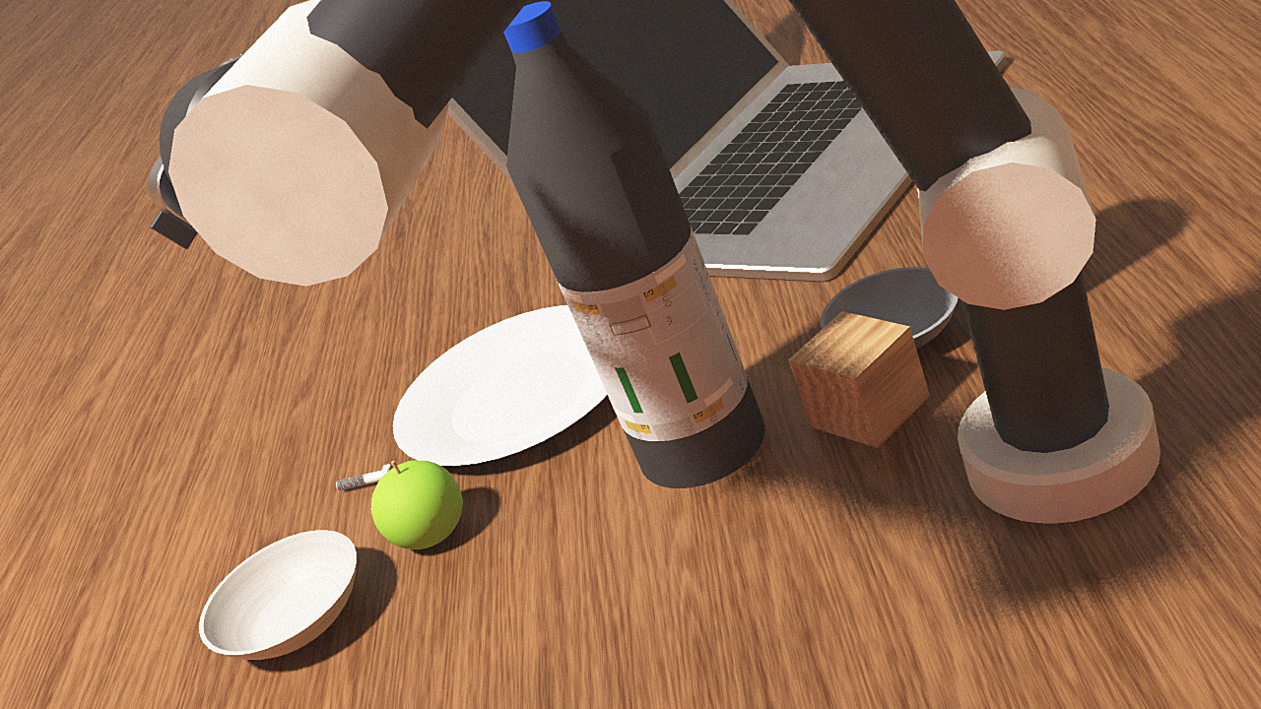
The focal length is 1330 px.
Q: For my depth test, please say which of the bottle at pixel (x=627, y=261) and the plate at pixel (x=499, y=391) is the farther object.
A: The plate is further away.
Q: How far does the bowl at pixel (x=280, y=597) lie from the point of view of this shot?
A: About 0.905 m.
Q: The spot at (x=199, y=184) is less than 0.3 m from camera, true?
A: No
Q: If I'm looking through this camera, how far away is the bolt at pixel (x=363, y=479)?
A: Its depth is about 0.986 m.
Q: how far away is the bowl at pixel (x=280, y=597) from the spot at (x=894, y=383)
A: Just about 0.435 m.
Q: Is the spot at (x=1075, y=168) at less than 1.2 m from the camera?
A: Yes
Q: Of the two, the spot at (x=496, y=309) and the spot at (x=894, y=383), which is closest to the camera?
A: The spot at (x=894, y=383) is closer.
